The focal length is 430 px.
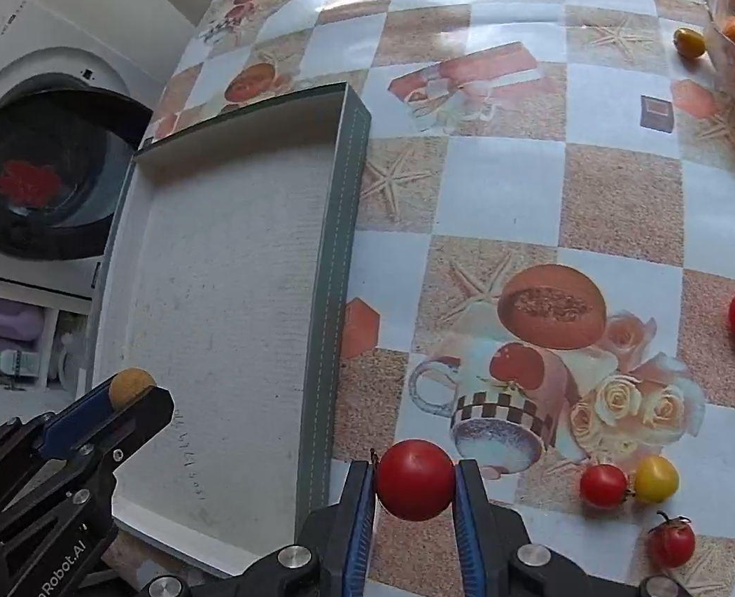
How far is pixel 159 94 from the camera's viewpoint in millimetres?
986

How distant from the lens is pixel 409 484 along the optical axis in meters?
0.100

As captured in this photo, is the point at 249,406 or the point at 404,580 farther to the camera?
the point at 249,406

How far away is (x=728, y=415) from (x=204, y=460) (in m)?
0.305

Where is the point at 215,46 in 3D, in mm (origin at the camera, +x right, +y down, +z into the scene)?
(-163, -270, 378)

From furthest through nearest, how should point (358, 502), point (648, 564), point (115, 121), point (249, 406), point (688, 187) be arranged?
point (115, 121), point (249, 406), point (688, 187), point (648, 564), point (358, 502)

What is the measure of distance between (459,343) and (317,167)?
0.478 ft

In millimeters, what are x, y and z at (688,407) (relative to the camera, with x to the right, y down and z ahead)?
(149, 46, 155)

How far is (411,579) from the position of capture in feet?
0.621

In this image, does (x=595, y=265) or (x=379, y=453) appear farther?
(x=379, y=453)

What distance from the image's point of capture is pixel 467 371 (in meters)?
0.204

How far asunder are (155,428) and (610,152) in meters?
0.263

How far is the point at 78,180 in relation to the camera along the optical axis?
843mm

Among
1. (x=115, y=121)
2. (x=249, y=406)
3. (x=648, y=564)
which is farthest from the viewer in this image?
(x=115, y=121)

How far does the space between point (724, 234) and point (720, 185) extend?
0.030 m

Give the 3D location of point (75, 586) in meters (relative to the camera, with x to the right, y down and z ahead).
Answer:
(-0.091, 0.079, 0.085)

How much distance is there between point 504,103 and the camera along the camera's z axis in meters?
0.230

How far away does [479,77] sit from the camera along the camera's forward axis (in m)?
0.241

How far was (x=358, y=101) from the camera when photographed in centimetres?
24.5

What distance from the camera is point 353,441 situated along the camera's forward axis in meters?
0.221

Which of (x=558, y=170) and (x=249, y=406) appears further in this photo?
(x=249, y=406)

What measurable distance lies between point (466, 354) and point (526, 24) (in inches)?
8.97
